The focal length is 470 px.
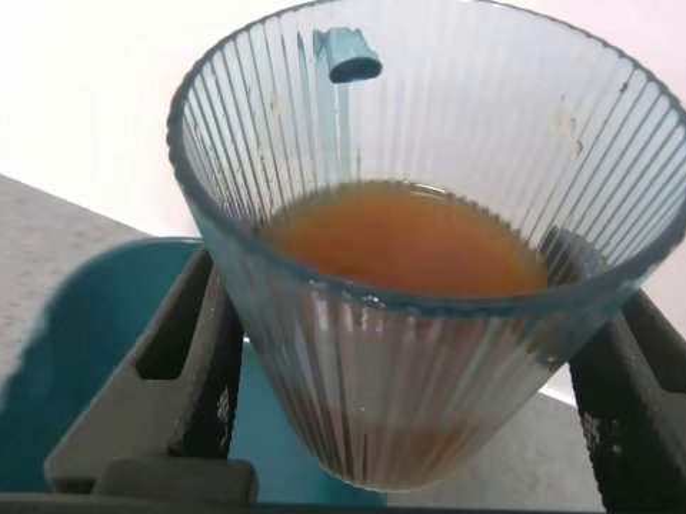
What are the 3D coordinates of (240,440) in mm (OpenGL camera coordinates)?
(-70, -127, -322)

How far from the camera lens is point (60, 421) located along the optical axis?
0.280 metres

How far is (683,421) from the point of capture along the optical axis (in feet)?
0.226

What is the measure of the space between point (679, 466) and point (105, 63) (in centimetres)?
40.4

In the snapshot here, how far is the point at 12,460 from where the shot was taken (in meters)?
0.242

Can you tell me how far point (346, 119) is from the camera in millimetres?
127

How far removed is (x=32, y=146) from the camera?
0.441 meters

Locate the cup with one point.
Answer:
(436,214)

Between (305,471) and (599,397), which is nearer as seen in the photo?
(599,397)

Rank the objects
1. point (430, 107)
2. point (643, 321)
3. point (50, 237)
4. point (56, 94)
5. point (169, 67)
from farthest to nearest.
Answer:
1. point (50, 237)
2. point (56, 94)
3. point (169, 67)
4. point (430, 107)
5. point (643, 321)

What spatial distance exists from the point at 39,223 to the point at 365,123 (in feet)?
1.387

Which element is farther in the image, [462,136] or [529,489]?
[529,489]

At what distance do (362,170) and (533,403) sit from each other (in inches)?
11.83

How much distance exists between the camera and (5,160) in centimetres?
47.6

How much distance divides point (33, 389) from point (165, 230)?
7.95 inches

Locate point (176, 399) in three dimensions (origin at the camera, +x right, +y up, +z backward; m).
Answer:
(-0.027, -0.023, -0.076)

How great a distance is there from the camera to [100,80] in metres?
0.362

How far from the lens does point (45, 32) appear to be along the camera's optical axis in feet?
1.171
